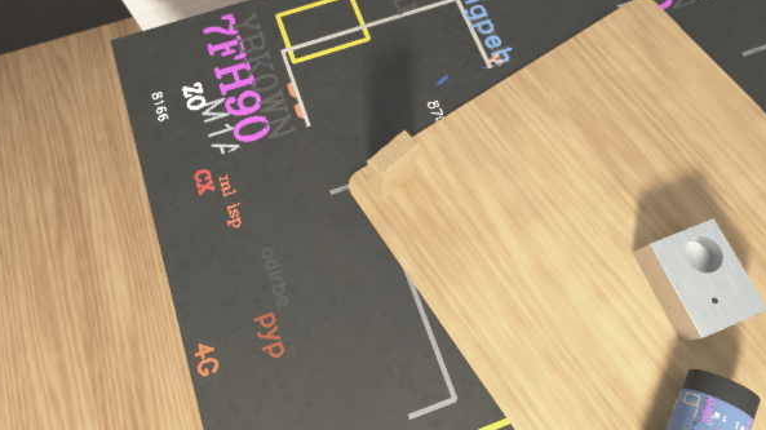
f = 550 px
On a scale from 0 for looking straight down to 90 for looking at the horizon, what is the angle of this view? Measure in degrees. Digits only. 17
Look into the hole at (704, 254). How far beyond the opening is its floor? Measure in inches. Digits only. 0.6
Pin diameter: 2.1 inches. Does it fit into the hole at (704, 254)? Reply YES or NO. NO
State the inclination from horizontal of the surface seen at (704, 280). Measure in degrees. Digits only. 0
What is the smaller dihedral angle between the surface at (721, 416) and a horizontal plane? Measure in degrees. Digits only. 16
